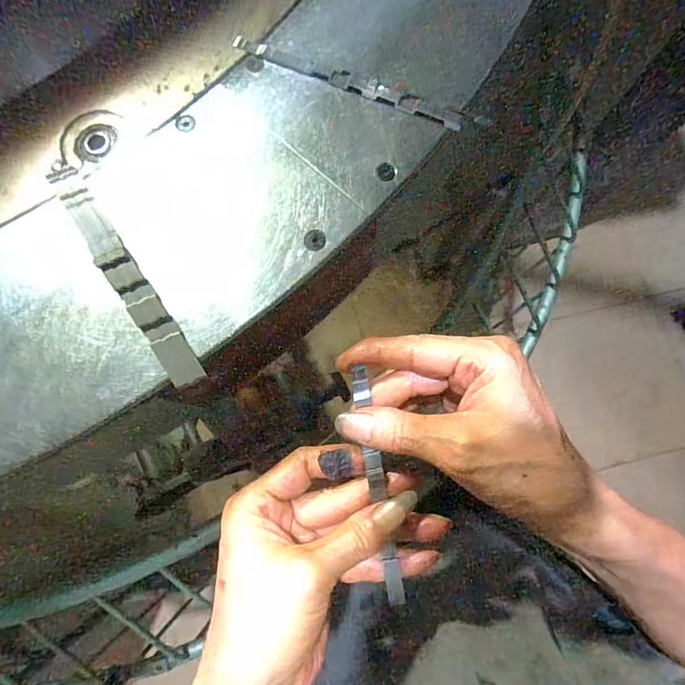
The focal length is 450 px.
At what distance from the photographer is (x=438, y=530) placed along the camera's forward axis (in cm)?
25.1

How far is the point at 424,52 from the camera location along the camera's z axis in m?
0.258

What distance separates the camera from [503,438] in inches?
8.32

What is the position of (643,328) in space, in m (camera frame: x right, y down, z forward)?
(0.978, -0.044, 1.460)

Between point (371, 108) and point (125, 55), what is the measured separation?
14.5 cm

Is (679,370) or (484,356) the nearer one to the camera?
(484,356)

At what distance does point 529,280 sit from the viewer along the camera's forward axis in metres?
0.688

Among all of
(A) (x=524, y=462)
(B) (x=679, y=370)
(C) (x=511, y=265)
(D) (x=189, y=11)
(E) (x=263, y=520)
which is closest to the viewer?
(A) (x=524, y=462)

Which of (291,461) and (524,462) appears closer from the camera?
(524,462)

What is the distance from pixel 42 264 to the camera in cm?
26.0

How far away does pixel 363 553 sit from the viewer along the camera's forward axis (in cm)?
23.3

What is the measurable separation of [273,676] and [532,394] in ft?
0.578

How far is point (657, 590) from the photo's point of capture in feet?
0.800

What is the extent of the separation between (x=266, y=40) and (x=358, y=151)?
3.49 inches

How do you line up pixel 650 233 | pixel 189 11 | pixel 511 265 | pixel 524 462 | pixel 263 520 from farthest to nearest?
pixel 650 233, pixel 511 265, pixel 189 11, pixel 263 520, pixel 524 462

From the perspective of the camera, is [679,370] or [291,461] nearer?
[291,461]

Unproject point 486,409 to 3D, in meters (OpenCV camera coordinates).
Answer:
(0.070, 0.033, 0.219)

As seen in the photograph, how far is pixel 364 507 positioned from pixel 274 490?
0.165 feet

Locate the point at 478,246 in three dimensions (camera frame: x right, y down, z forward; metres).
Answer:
(0.216, -0.152, 0.712)

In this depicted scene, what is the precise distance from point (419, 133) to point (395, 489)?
7.81 inches

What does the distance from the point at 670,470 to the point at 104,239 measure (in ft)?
5.510

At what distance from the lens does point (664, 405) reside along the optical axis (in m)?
1.401

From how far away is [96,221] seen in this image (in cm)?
23.4
